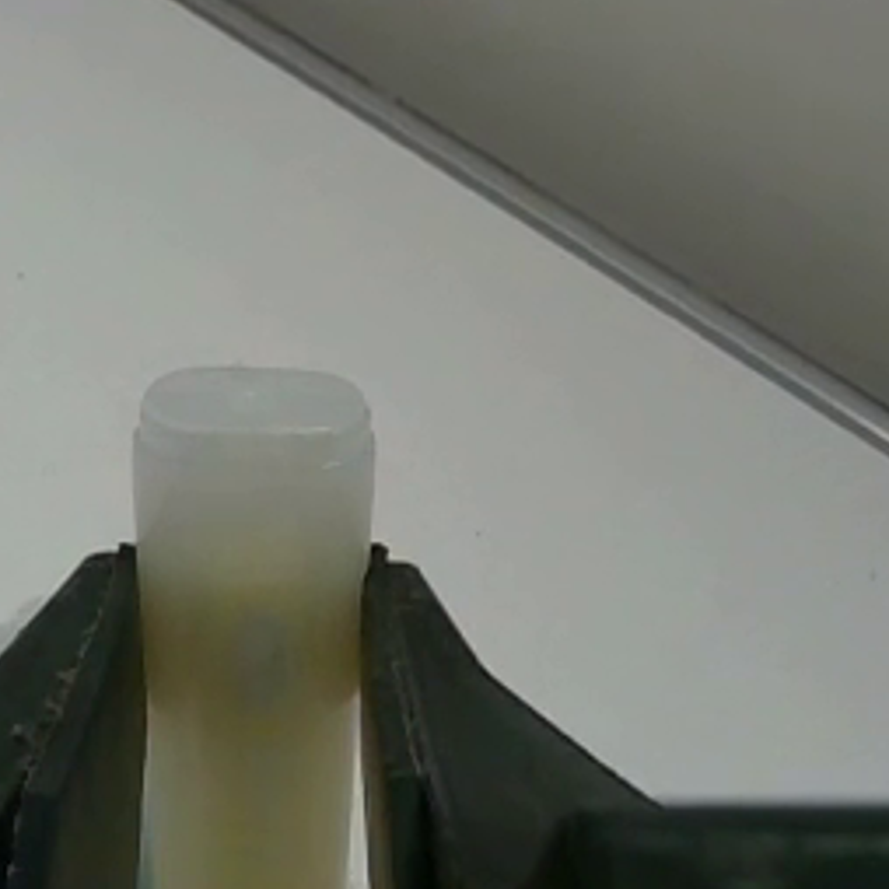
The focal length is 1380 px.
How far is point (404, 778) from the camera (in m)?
0.089
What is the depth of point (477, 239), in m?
0.455
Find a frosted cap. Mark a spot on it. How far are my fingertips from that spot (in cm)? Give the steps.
Where the fingertips would meet: at (258, 599), depth: about 14.9 cm
Frosted cap: at (204, 411), depth: about 14.3 cm
Forward = object depth - fingertip depth = 14.3 - 14.9 = -0.6 cm
Right of the fingertips: about -0.5 cm
Down from the fingertips: about -2.0 cm
Straight-line distance = sqrt(forward^2 + right^2 + down^2) = sqrt((-0.6)^2 + (-0.5)^2 + (-2.0)^2) = 2.1 cm
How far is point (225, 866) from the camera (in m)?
0.161
